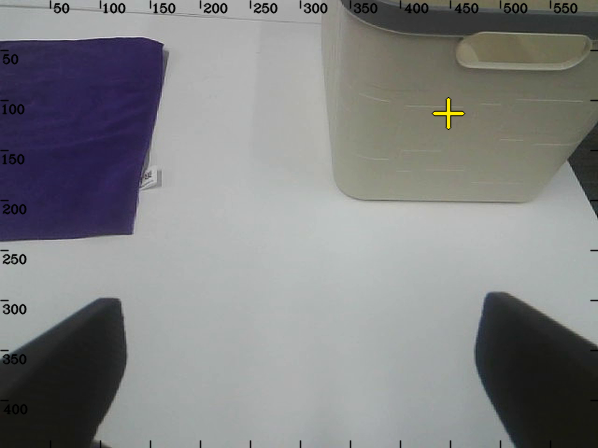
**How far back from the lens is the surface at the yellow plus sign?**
About 36.1 cm.

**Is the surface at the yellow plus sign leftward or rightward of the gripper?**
Right.

